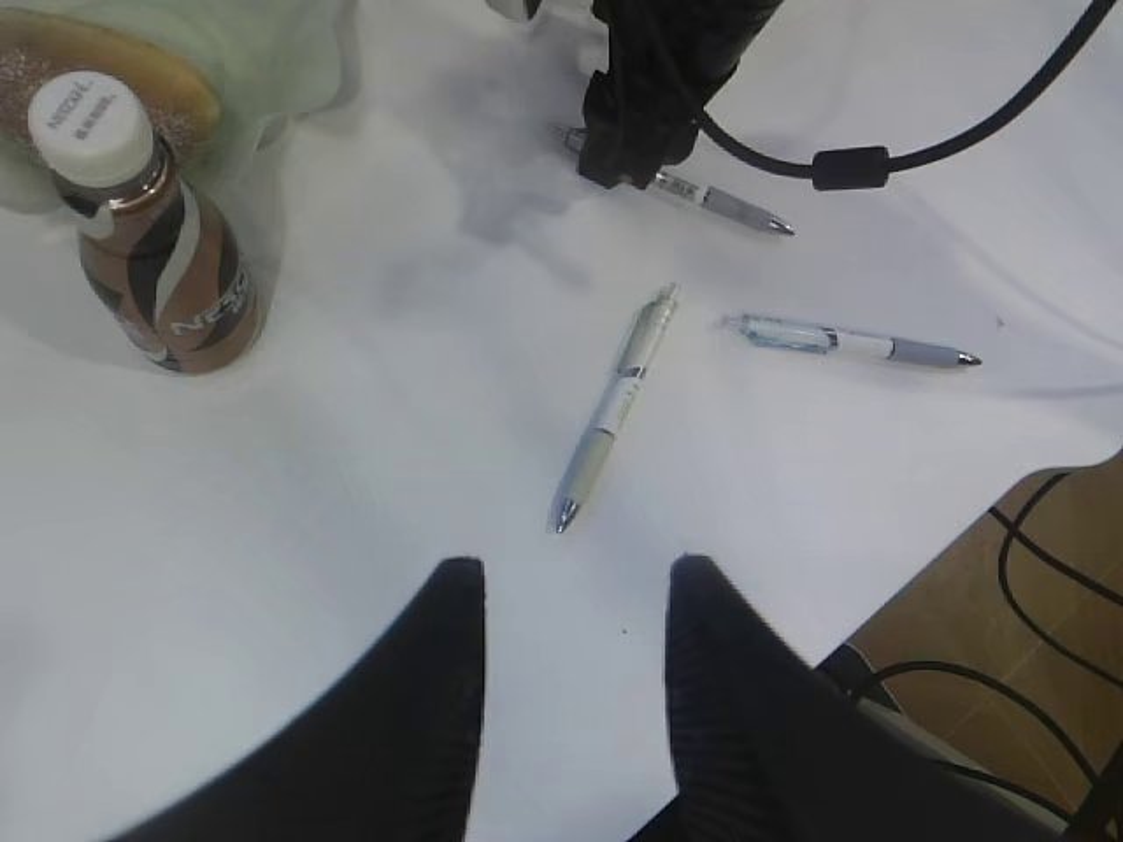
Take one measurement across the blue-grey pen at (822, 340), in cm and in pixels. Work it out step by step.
Physical size: about 14.1 cm
Edge pixels: (733, 327), (979, 364)
Apparent size = sqrt((979 - 733)^2 + (364 - 327)^2) = 249 px
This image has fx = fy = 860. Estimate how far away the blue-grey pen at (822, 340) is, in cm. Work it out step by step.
Distance from the camera = focal length * physical size / apparent size = 860 * 14.1 / 249 = 48.7 cm
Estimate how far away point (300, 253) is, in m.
0.436
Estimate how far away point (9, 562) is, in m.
0.371
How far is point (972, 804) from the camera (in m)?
0.065
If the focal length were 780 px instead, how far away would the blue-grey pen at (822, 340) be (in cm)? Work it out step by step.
Distance from the camera = focal length * physical size / apparent size = 780 * 14.1 / 249 = 44.2 cm
